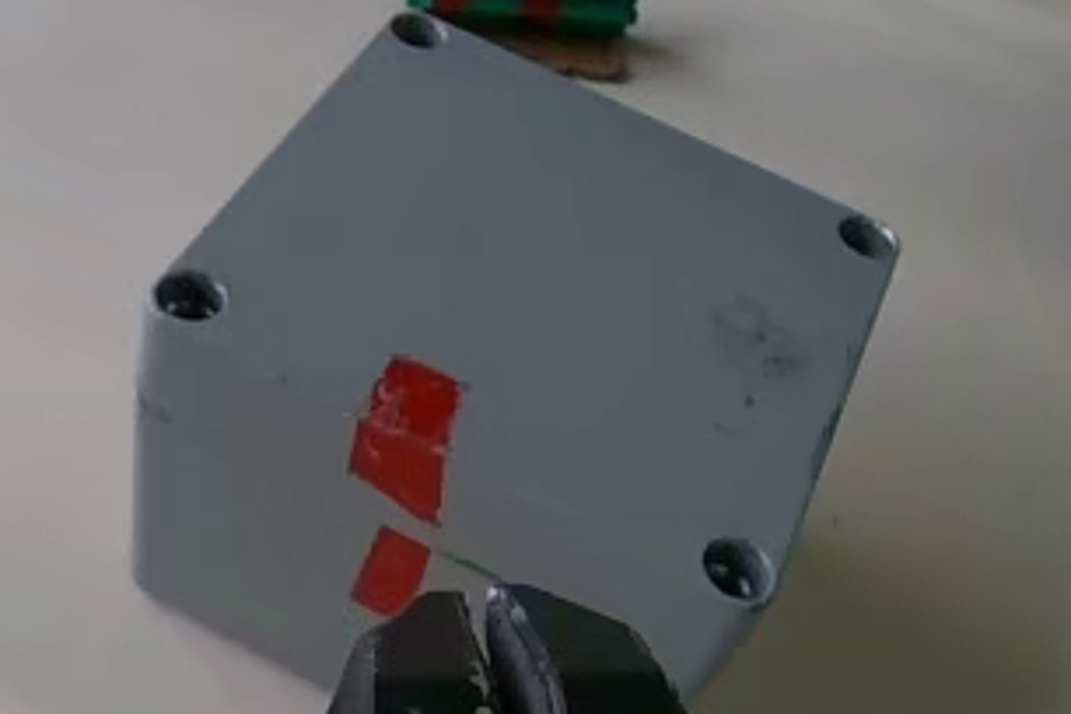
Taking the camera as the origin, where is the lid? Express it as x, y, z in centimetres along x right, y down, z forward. [2.8, -3.3, 17.3]
